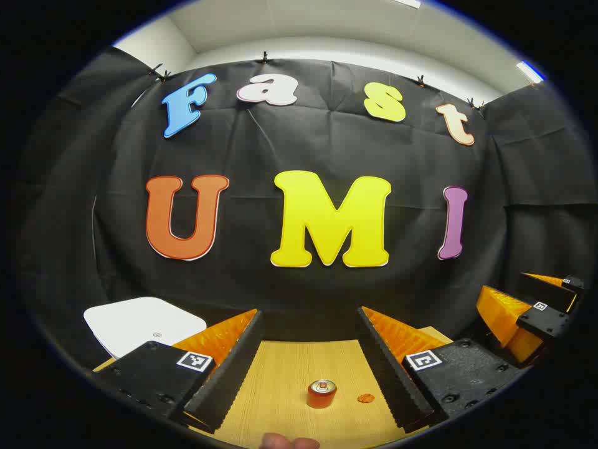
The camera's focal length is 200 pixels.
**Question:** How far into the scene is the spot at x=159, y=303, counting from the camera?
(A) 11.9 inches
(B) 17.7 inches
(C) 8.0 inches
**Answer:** A

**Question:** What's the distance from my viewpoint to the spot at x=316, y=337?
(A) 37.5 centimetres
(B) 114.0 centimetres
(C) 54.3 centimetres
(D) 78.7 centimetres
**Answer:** C

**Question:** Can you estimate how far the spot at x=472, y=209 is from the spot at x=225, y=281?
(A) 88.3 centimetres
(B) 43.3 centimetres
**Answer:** A

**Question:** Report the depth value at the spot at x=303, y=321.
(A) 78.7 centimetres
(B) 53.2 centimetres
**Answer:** B

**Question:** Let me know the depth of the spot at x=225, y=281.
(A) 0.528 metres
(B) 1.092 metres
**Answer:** A

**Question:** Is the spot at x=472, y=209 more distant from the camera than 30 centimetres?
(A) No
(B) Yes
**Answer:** B

